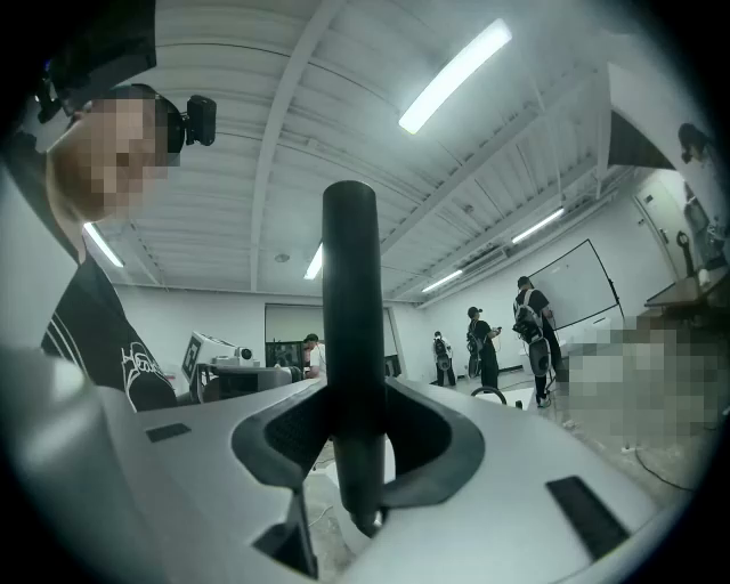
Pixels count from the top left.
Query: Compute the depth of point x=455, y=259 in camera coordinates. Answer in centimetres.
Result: 327.3
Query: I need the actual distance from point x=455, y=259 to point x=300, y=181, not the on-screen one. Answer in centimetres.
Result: 312.7
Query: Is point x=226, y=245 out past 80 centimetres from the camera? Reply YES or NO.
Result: YES.
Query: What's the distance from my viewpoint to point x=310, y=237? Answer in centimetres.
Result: 230.6
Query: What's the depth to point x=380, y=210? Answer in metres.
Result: 2.084
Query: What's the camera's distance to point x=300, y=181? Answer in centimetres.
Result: 150.7
